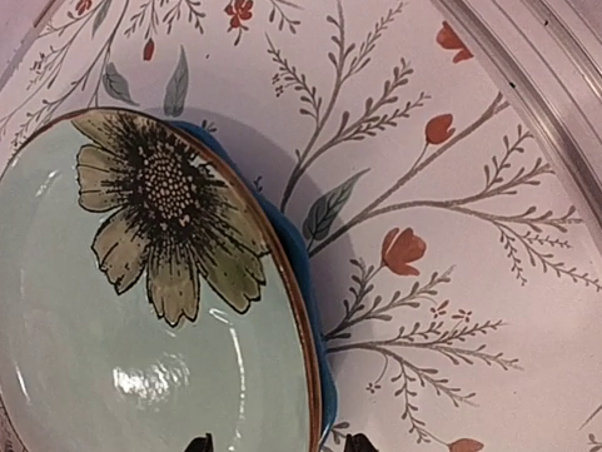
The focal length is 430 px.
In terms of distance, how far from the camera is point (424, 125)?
133 millimetres

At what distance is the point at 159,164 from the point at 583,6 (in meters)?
0.160

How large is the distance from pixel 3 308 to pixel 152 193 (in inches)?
4.84

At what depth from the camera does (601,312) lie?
0.369 ft

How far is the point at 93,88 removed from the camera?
0.192 m

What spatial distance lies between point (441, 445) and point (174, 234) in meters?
0.122

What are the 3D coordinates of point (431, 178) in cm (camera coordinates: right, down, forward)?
(4.2, -1.5, 13.3)

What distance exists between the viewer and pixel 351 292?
0.476 ft

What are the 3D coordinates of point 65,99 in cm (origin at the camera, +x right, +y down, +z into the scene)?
(-12.7, -7.0, 20.1)

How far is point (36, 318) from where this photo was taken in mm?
184

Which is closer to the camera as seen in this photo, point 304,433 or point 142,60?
point 304,433

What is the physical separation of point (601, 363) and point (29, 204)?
0.242 metres

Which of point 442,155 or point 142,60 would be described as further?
point 142,60

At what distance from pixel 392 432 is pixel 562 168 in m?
0.107

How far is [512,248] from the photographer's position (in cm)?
12.4

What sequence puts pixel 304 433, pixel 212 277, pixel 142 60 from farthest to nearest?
pixel 142 60
pixel 212 277
pixel 304 433

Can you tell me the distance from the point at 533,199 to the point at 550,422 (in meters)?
0.075

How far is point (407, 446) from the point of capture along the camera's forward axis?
0.138 m

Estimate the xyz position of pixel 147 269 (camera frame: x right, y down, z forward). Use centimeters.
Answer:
(-5.9, 1.7, 15.5)

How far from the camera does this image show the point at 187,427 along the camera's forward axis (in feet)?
0.500

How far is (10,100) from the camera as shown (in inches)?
8.89

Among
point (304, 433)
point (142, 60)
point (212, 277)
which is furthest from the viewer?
point (142, 60)

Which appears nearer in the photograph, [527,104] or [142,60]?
[527,104]
